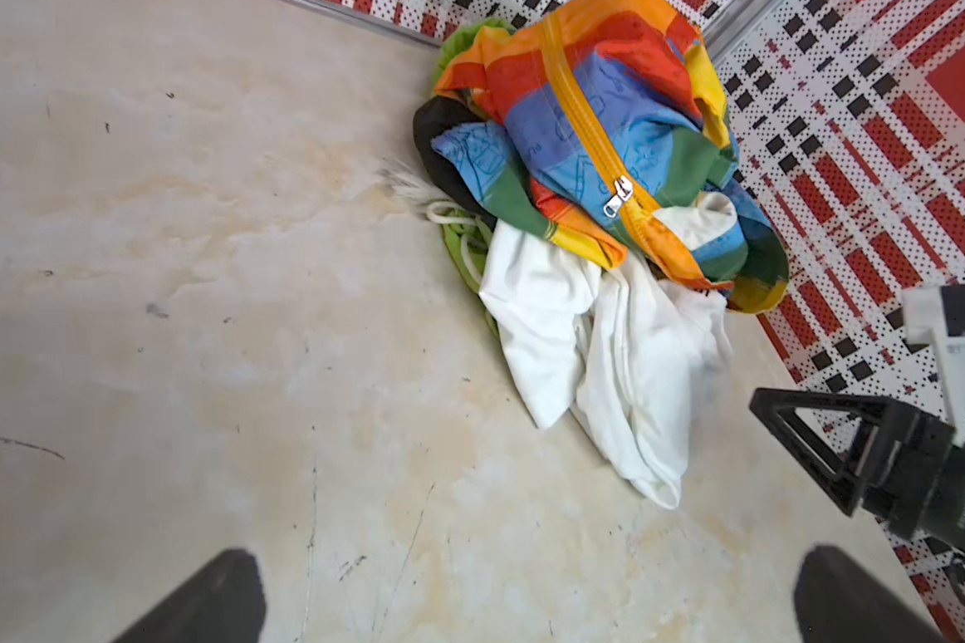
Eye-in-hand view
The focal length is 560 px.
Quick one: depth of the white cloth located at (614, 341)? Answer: 40.8cm.
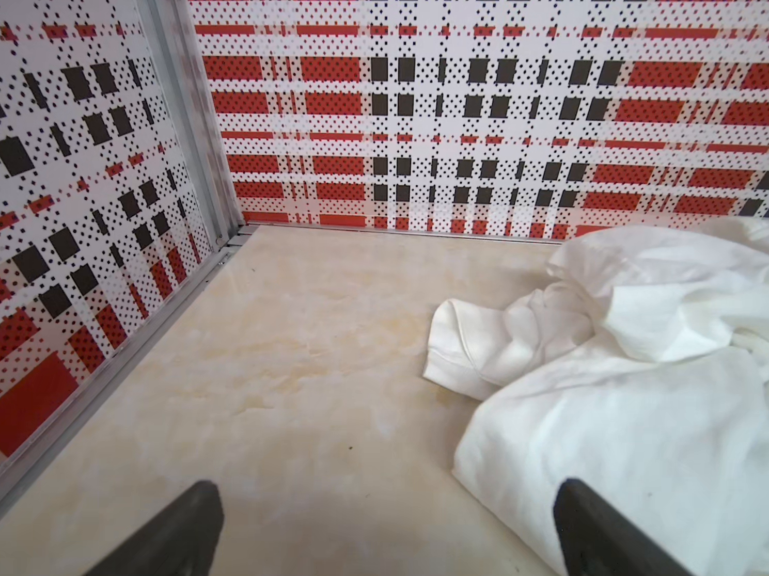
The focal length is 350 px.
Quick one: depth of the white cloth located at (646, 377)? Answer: 17.0cm.
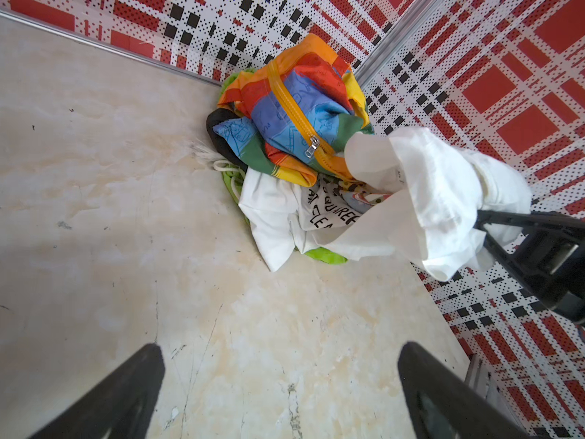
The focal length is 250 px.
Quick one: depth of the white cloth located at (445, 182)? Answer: 20.8cm.
